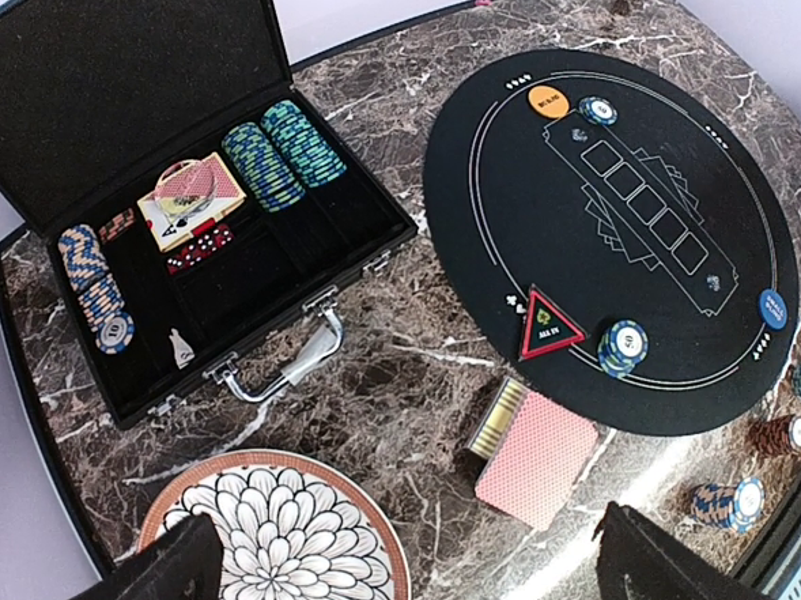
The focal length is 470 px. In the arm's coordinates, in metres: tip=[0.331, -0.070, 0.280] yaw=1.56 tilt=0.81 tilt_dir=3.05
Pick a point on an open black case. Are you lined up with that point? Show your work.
Open black case: pixel (112, 49)
Going straight down, the gripper lands at: (380, 495)
Offset right in the image ≈ -0.228 m
Offset up in the image ≈ 0.317 m
Image right, in the arm's axes = (cos(yaw), sin(yaw)) = (cos(1.56), sin(1.56)) = (0.011, 1.000)
Image up, in the arm's axes = (-sin(yaw), cos(yaw)) = (-1.000, 0.011)
Move = offset right × image right + offset up × image up = -0.228 × (0.011, 1.000) + 0.317 × (-1.000, 0.011) = (-0.320, -0.225) m
Target = tip + move = (0.331, -0.070) + (-0.320, -0.225) = (0.011, -0.295) m
Distance to move = √((-0.320)² + (-0.225)²) = 0.391 m
Lined up (within 0.02 m)? 0.391 ≥ 0.02, so no
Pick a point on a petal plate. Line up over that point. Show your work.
Petal plate: pixel (288, 546)
Going straight down, the gripper lands at: (380, 495)
Offset right in the image ≈ -0.070 m
Offset up in the image ≈ -0.041 m
Image right, in the arm's axes = (cos(yaw), sin(yaw)) = (cos(1.56), sin(1.56)) = (0.011, 1.000)
Image up, in the arm's axes = (-sin(yaw), cos(yaw)) = (-1.000, 0.011)
Move = offset right × image right + offset up × image up = -0.070 × (0.011, 1.000) + (-0.041) × (-1.000, 0.011) = (0.040, -0.070) m
Target = tip + move = (0.331, -0.070) + (0.040, -0.070) = (0.371, -0.140) m
Distance to move = √(0.040² + (-0.070)²) = 0.081 m
Lined up before moving (within 0.02 m)? 0.081 ≥ 0.02, so no
